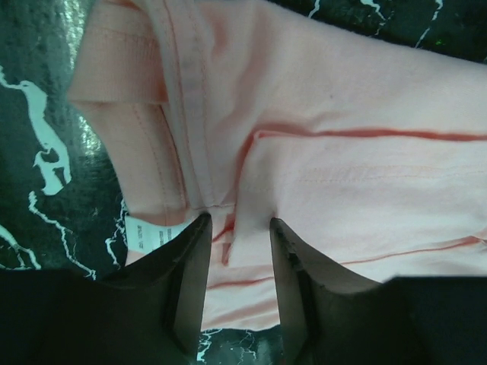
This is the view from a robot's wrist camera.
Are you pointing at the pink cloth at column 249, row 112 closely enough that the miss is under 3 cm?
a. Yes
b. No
b
